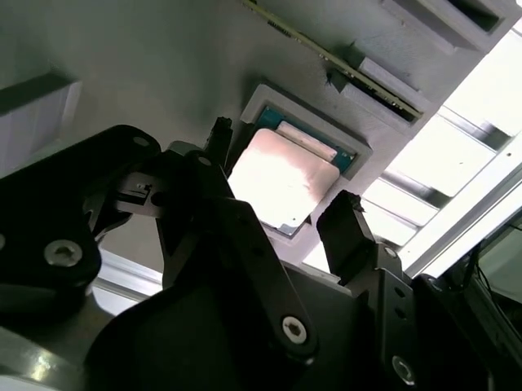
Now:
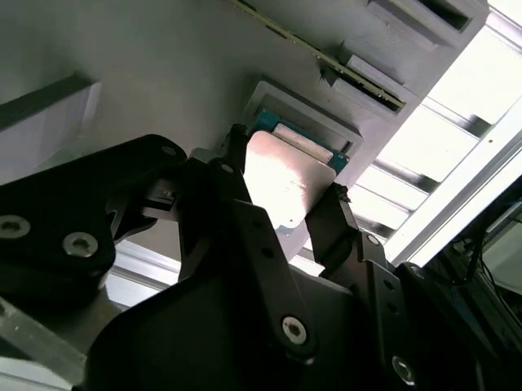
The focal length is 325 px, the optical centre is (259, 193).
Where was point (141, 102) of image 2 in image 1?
[127, 104]
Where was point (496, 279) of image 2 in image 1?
[492, 286]
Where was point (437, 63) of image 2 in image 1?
[456, 69]
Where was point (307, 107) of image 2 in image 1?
[311, 114]
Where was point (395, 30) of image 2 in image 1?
[411, 30]
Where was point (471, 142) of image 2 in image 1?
[488, 155]
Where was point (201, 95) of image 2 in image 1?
[193, 98]
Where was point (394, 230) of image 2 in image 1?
[400, 247]
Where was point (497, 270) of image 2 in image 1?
[493, 276]
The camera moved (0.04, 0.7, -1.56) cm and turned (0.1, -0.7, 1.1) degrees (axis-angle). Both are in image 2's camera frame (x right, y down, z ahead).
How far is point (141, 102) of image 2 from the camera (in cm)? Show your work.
Match in image 1: (127, 104)
Lens distortion: small
Without the rotation = (127, 104) rotated by (-0.1, 0.7, -1.1) degrees = (130, 108)
Parallax in x = 130 - 141 = -11 px
Pixels from centre = 130 - 259 = -129 px
Depth = (focal length * move right - pixels from centre * move ahead) / parallax = (325 * 0.04 - (-129) * (-1.56)) / (-11) = (13 - 201.24) / (-11) = -188.24 / (-11) = 17.1 cm
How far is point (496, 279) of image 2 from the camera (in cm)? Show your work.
Match in image 1: (492, 286)
Lens distortion: small
Without the rotation = (492, 286) rotated by (-0.1, 0.7, -1.1) degrees = (500, 283)
Parallax in x = 500 - 496 = 4 px, too small to triangulate
Depth by eye ~ 117.7 cm
